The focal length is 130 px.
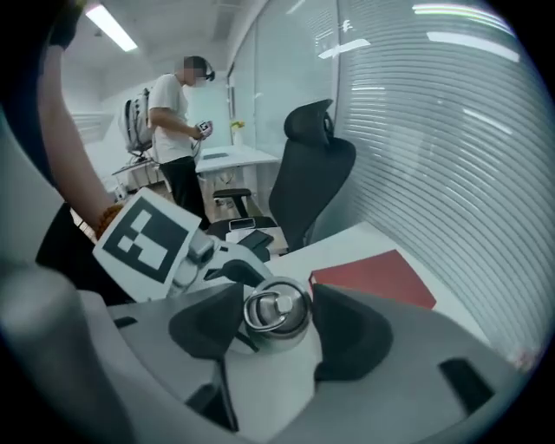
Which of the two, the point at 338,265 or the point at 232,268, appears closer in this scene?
the point at 232,268

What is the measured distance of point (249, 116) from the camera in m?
1.243

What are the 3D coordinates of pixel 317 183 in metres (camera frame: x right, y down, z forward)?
(0.130, -0.123, 0.412)

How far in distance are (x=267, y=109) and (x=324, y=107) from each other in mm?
841

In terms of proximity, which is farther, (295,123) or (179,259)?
(295,123)

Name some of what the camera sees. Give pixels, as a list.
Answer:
- person (178,131)
- lid (276,313)

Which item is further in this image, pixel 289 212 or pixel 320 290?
pixel 289 212

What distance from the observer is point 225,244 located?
0.158 m

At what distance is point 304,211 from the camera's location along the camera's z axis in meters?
0.477

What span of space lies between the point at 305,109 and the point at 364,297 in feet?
1.860

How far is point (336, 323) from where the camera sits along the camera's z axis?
0.215 feet

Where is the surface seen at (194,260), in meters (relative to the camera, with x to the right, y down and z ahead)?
(-0.078, 0.037, 0.107)

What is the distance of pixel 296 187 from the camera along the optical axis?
53.7 cm

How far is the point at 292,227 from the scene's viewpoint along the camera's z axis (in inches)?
21.95

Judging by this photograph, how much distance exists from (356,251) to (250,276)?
28.3 centimetres

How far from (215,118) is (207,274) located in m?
3.420

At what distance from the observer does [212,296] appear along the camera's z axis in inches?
2.36

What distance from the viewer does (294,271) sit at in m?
0.267
